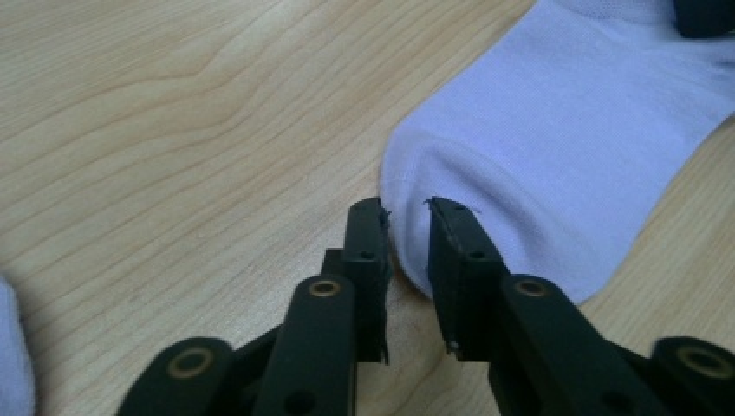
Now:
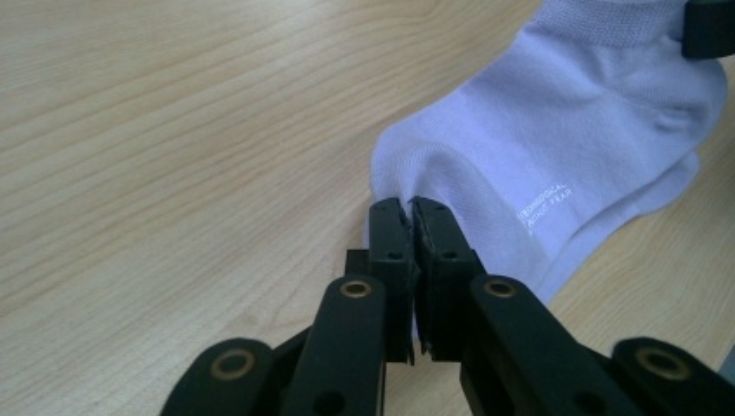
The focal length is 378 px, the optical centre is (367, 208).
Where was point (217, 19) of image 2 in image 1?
out of view
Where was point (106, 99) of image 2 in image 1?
out of view
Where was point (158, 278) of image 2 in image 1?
out of view
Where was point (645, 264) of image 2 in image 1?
out of view
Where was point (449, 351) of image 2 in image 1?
on the gripper
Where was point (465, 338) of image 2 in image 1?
on the gripper
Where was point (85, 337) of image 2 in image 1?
out of view
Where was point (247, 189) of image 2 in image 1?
out of view
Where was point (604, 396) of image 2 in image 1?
on the gripper
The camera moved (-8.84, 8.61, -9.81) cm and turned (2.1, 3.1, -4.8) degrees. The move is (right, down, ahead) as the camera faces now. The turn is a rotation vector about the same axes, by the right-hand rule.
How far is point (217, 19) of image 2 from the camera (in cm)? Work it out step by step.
Same point in image 1: out of view, so can't triangulate
Estimated depth ≈ 19.7 cm
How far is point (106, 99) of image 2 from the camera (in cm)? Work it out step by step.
Same point in image 1: out of view, so can't triangulate
Estimated depth ≈ 16.7 cm
